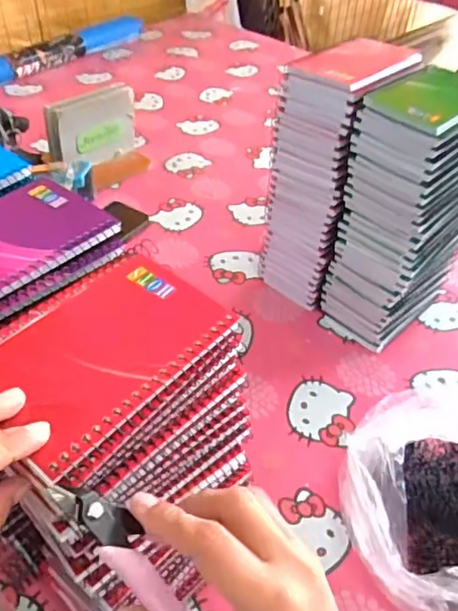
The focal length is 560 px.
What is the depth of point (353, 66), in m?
0.591
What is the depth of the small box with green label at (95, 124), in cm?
92.2
